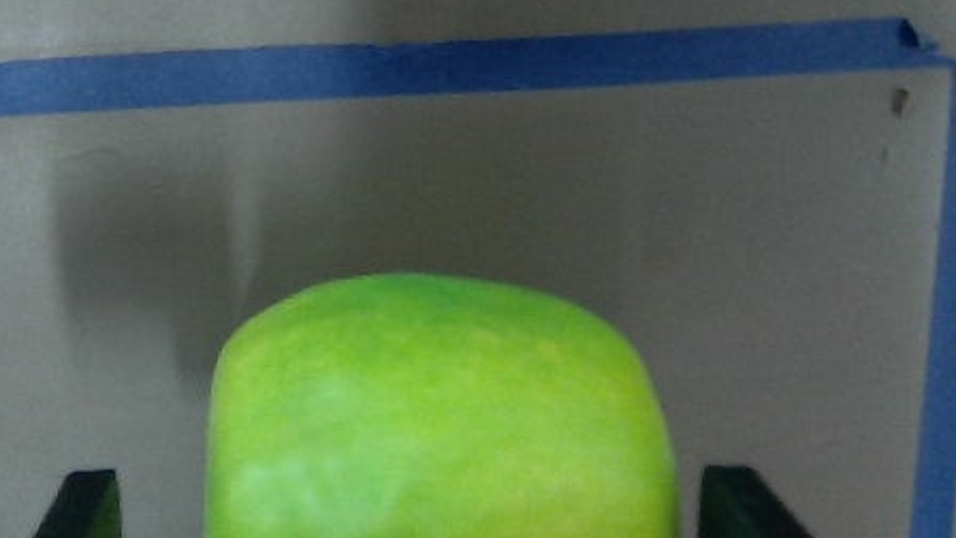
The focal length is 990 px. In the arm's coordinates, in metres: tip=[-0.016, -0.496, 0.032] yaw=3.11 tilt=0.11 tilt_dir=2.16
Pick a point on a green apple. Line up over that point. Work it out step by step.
Green apple: at (444, 462)
Going straight down, the gripper lands at: (389, 385)
Error right in the picture ≈ -0.001 m
Error up in the picture ≈ 0.021 m, after correcting for the viewing angle (in raw pixels, the point is below the landing spot)
Picture right, in the arm's axes = (cos(yaw), sin(yaw)) = (cos(3.11), sin(3.11)) = (-1.000, 0.032)
Picture up, in the arm's axes = (-sin(yaw), cos(yaw)) = (-0.032, -1.000)
Move = error right × picture right + error up × picture up = -0.001 × (-1.000, 0.032) + 0.021 × (-0.032, -1.000) = (0.000, -0.021) m
Goal = tip + move = (-0.016, -0.496) + (0.000, -0.021) = (-0.016, -0.517) m
Length of the move = √(0.000² + (-0.021)²) = 0.021 m
Lined up already (within 0.02 m)? 0.021 ≥ 0.02, so no
